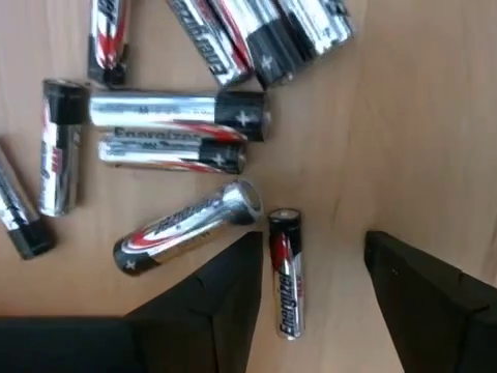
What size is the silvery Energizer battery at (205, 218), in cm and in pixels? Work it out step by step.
True size ≈ 4.8 cm
Edges: (115, 259), (258, 195)
Size in pixels = sqrt((258 - 115)^2 + (259 - 195)^2) = 157 px
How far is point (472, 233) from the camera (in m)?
0.10
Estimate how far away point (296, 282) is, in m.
0.10
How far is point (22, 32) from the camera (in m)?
0.10
